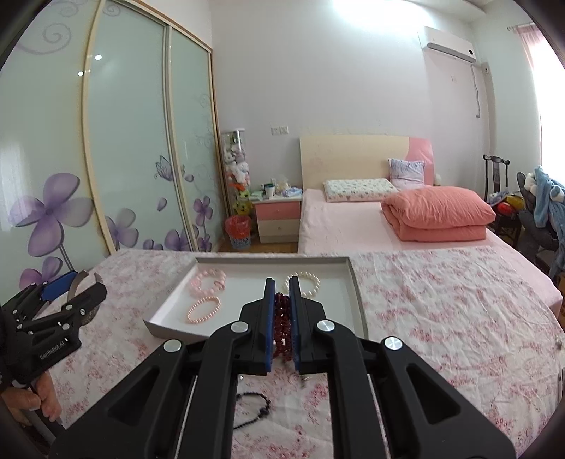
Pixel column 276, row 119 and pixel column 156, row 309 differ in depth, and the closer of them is pixel column 156, row 309.
